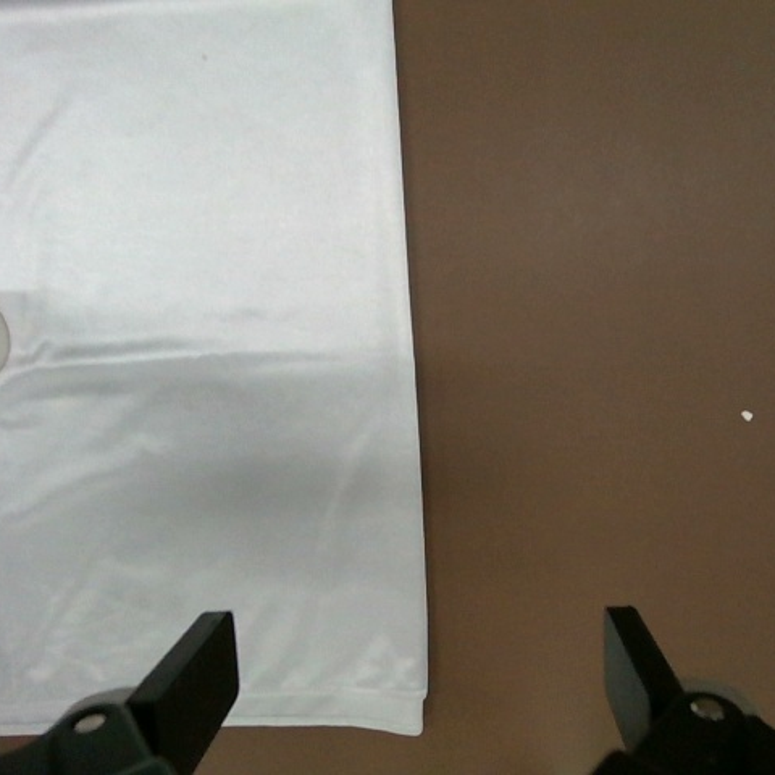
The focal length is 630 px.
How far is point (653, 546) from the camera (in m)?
0.572
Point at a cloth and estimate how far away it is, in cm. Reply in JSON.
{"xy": [175, 170], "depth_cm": 53.0}
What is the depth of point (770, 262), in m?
0.525
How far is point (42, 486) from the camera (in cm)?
58.1
